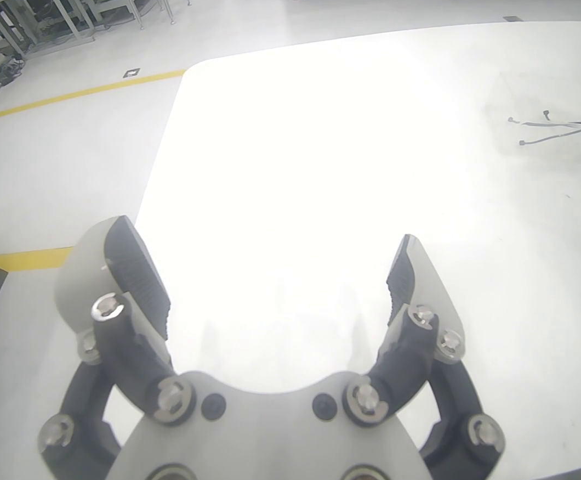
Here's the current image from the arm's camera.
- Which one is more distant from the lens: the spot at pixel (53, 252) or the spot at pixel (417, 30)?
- The spot at pixel (53, 252) is more distant.
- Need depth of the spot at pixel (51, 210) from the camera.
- Roughly 127 cm from the viewpoint.
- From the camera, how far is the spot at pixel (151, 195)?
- I'd say 30 cm.
